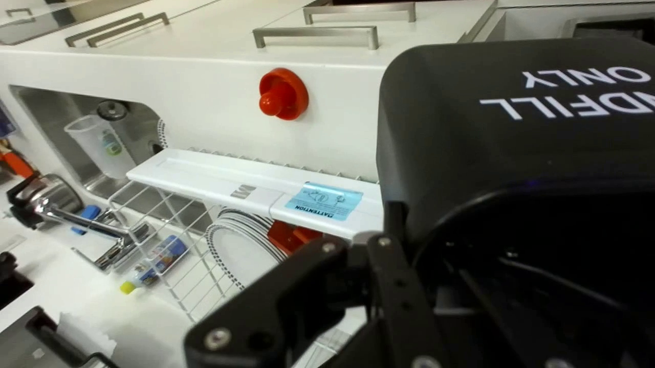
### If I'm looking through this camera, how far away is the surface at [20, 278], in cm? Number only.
113.1

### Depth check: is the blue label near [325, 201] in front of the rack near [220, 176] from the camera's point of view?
yes

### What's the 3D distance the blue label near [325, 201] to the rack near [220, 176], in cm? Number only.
19.6

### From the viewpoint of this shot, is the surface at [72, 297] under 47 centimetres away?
no

